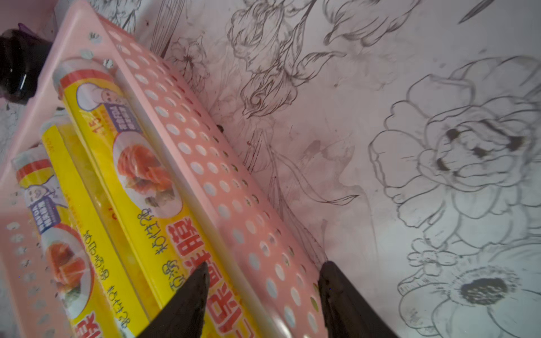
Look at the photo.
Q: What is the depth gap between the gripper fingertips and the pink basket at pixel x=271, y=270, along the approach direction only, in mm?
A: 6
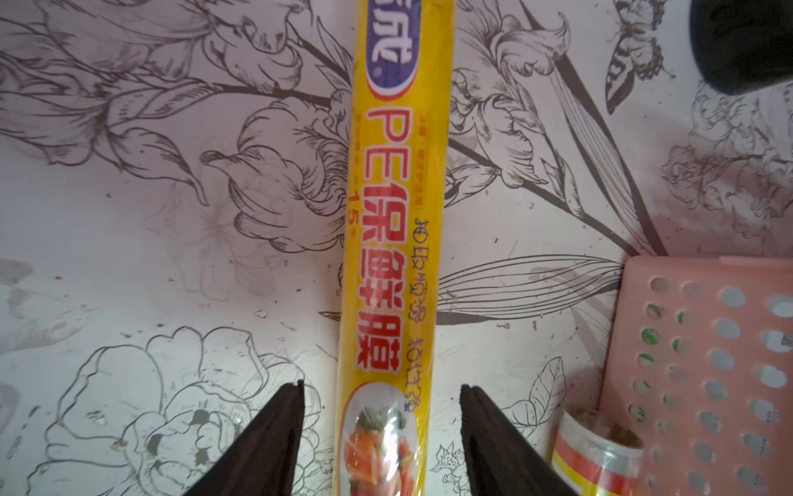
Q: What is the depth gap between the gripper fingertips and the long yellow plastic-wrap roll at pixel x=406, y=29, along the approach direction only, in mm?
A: 45
